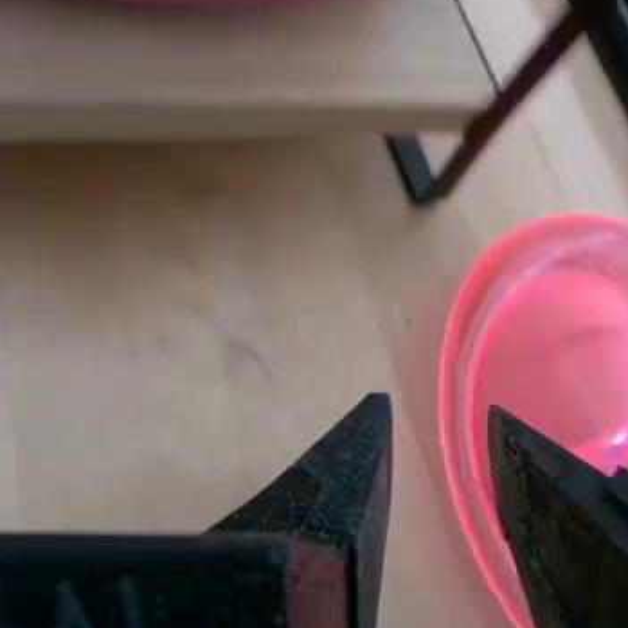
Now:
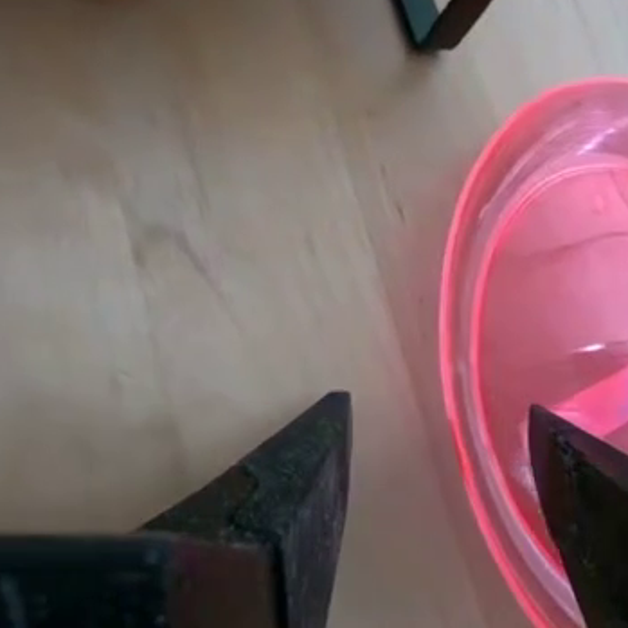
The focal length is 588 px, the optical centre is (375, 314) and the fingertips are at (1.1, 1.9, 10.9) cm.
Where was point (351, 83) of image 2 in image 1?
[369, 231]
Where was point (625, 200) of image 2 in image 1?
[595, 302]
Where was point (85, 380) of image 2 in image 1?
[190, 449]
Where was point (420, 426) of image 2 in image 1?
[432, 492]
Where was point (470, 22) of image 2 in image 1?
[456, 178]
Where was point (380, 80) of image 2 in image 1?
[389, 226]
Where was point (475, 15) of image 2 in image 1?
[460, 172]
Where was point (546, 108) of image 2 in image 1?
[519, 238]
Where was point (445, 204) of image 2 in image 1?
[441, 314]
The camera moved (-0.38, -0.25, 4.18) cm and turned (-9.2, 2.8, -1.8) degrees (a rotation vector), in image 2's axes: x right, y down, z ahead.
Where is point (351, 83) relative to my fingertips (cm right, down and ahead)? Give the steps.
Match in image 1: (369, 231)
Lens distortion: small
Without the rotation = (369, 231) rotated by (9.2, -2.8, 1.8) degrees = (344, 131)
Disparity in y = 131 - 83 = 48 px
Pixels from centre = 131 - 314 = -183 px
Depth = (focal length · move down - pixels from centre · move ahead) / disparity = (588 · (-0.25) - (-183) · 4.18) / 48 = (-147 - (-764.94)) / 48 = 617.94 / 48 = 12.9 cm
Right of the camera = (x - centre x) · depth / focal length = (351 - 375) · 12.9 / 588 = -0.5 cm
Down from the camera = (y - centre y) · depth / focal length = (83 - 314) · 12.9 / 588 = -5.1 cm
Offset = (right, down, depth) - fingertips = (-0.5, -5.1, 12.9) - (1.1, 1.9, 10.9) = (-1.6, -7.0, 2.0) cm
Is that point where the fingertips would close? no
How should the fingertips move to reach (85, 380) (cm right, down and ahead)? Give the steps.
Match in image 1: (190, 449)
Lens distortion: small
Without the rotation = (190, 449) rotated by (9.2, -2.8, 1.8) degrees = (160, 348)
Disparity in x = 160 - 85 = 75 px
Pixels from centre = 160 - 375 = -215 px
Depth = (focal length · move right - pixels from centre · move ahead) / disparity = (588 · (-0.38) - (-215) · 4.18) / 75 = (-223.44 - (-898.7)) / 75 = 675.26 / 75 = 9.0 cm
Right of the camera = (x - centre x) · depth / focal length = (85 - 375) · 9.0 / 588 = -4.4 cm
Down from the camera = (y - centre y) · depth / focal length = (380 - 314) · 9.0 / 588 = 1.0 cm
Offset = (right, down, depth) - fingertips = (-4.4, 1.0, 9.0) - (1.1, 1.9, 10.9) = (-5.5, -0.9, -1.9) cm
Is that point where the fingertips would close? no
